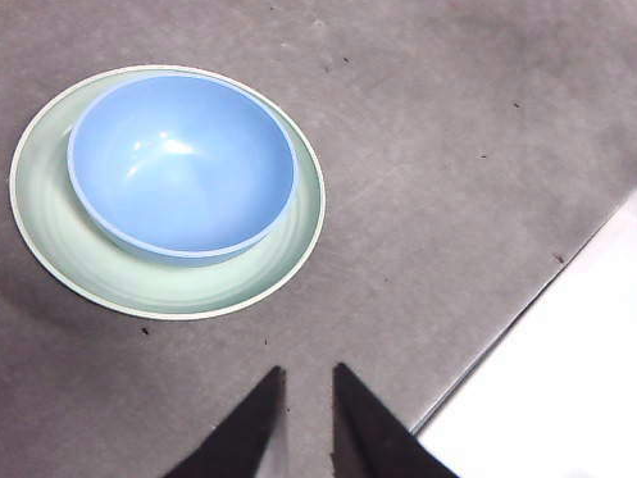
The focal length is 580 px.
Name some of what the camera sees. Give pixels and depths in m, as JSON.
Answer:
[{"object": "bowl", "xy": [182, 163], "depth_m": 0.412}, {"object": "plate", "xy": [289, 235], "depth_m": 0.398}]

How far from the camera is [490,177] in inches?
19.42

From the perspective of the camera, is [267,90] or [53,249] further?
[267,90]

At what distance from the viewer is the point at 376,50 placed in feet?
1.755

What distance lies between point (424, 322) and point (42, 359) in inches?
9.62

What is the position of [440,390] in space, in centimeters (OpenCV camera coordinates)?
(8.0, 10.0, 38.6)

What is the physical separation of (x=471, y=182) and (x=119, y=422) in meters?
0.323

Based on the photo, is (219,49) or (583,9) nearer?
(219,49)

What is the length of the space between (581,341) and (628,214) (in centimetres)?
14.5

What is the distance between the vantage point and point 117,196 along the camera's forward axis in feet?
1.256

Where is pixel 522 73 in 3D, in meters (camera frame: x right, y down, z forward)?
(0.199, -0.162, 0.575)

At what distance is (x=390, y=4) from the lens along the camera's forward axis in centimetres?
57.6

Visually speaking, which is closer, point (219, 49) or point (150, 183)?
point (150, 183)

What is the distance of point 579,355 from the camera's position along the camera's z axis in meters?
0.426

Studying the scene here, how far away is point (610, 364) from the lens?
1.405 feet

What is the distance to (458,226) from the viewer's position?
45.9 cm

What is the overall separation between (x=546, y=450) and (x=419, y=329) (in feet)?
0.363

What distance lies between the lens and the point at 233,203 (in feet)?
1.331
